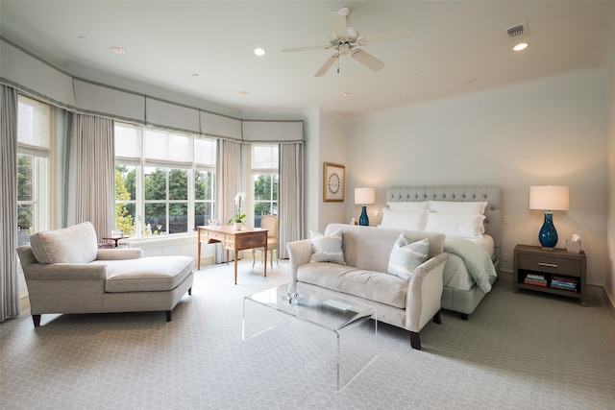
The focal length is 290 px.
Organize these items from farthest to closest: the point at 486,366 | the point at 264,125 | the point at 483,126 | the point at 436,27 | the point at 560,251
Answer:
the point at 264,125, the point at 483,126, the point at 560,251, the point at 436,27, the point at 486,366

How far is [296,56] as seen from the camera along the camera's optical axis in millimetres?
3303

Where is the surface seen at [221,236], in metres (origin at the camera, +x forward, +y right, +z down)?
(4.23, -1.25, 0.46)

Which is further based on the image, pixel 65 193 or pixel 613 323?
pixel 65 193

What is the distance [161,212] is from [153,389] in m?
3.30

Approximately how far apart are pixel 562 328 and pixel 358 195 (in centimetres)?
326

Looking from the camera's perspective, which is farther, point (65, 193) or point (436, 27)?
point (65, 193)

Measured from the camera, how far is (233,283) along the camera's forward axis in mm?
4023

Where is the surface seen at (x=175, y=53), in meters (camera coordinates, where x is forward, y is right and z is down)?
(3.28, -1.49, -1.71)

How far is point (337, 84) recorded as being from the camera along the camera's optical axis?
13.5 feet

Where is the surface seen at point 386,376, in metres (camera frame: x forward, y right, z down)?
(1.99, 0.54, 1.18)

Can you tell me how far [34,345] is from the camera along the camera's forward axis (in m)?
2.34

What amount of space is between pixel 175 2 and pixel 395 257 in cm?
291

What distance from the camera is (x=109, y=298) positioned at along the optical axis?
8.91ft

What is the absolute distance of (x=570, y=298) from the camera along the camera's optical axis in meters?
3.52

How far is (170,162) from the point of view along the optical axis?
4695 mm

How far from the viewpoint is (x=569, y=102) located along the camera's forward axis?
3744 millimetres

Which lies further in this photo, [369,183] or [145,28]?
[369,183]

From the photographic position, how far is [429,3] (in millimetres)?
2395

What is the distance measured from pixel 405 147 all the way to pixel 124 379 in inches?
193

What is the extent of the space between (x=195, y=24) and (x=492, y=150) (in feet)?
13.8

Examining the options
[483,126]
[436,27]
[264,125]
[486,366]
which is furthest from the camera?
[264,125]

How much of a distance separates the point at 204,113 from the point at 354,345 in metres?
4.25
